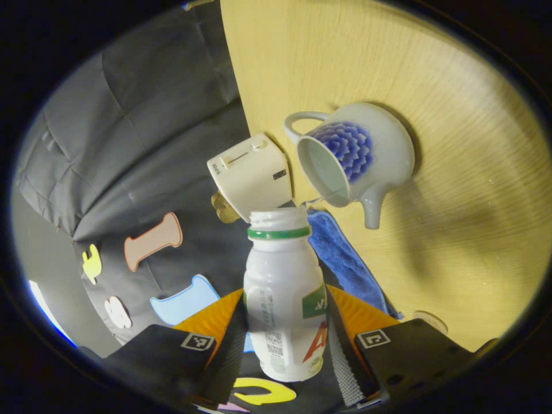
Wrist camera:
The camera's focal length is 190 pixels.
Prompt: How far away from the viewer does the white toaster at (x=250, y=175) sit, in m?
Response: Around 0.357 m.

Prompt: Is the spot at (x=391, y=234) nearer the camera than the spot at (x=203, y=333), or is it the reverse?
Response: The spot at (x=203, y=333).

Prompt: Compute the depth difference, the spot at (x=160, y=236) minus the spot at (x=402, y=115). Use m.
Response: Around 0.461 m.

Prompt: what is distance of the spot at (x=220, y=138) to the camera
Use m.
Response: Around 0.634 m.

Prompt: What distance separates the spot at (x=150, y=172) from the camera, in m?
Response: Around 0.602 m.

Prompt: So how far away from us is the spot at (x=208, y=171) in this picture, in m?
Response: Around 0.649 m.

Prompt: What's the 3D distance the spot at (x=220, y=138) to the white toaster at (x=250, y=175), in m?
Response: Around 0.395 m.

